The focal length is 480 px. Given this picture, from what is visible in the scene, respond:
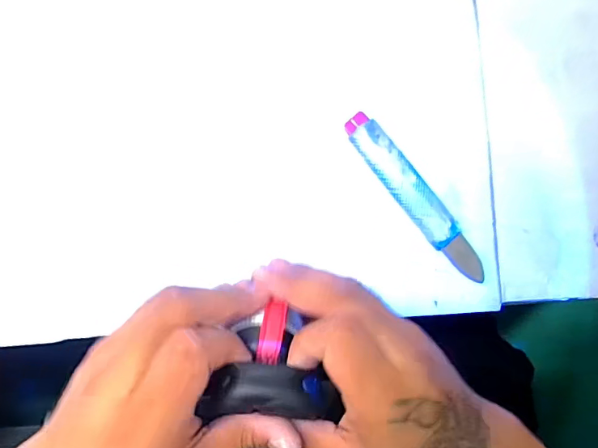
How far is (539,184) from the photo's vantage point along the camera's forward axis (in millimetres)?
398

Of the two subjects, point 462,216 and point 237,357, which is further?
point 462,216

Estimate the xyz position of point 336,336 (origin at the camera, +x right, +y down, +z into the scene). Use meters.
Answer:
(0.018, 0.055, 0.224)

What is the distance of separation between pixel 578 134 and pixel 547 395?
92.2 cm

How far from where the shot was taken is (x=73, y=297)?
0.42m

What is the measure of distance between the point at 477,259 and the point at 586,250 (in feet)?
0.30

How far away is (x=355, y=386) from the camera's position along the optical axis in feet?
0.73

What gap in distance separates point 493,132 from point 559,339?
0.89 metres

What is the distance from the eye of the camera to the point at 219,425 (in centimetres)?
24.6

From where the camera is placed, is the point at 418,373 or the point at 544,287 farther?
the point at 544,287

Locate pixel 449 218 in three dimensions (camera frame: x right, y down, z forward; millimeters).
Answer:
(119, -2, 374)

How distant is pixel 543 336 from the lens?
1095 mm

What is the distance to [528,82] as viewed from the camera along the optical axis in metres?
0.41

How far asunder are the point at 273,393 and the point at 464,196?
0.771 ft

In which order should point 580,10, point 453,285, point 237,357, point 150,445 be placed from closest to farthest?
point 150,445 → point 237,357 → point 453,285 → point 580,10

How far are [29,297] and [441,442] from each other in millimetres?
351

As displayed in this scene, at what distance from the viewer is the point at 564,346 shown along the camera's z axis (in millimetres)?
1077

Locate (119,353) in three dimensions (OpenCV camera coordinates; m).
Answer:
(-0.088, 0.065, 0.236)

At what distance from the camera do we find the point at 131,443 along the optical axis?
0.22m

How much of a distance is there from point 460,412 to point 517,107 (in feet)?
0.92

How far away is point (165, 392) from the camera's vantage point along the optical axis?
8.48 inches

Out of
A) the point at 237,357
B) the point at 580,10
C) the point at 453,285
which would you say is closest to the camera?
the point at 237,357

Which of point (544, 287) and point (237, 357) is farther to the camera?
point (544, 287)
